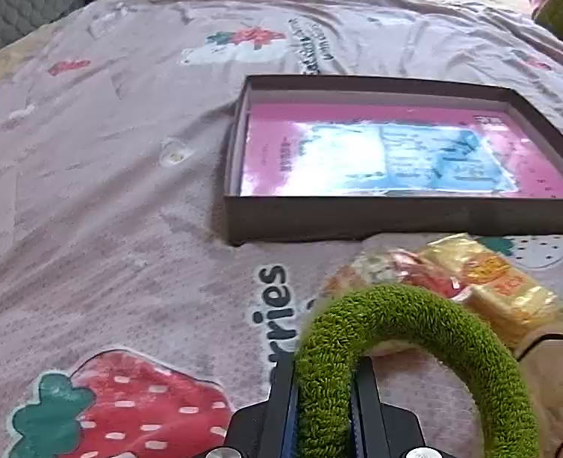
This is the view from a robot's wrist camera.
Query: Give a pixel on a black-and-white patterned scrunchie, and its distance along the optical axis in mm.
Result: I can't answer that: there isn't a black-and-white patterned scrunchie in the photo.
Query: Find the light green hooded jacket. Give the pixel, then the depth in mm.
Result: I don't see any light green hooded jacket in this image.
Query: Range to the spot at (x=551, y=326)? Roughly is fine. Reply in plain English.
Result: The z-distance from the camera to the spot at (x=551, y=326) is 161 mm.
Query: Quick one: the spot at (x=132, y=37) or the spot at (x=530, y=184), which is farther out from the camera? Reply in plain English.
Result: Checking the spot at (x=530, y=184) against the spot at (x=132, y=37), the farther from the camera turns out to be the spot at (x=132, y=37).
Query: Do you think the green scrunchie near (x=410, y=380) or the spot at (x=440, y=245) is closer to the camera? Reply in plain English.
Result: Looking at the green scrunchie near (x=410, y=380) and the spot at (x=440, y=245), the camera sits closer to the green scrunchie near (x=410, y=380).
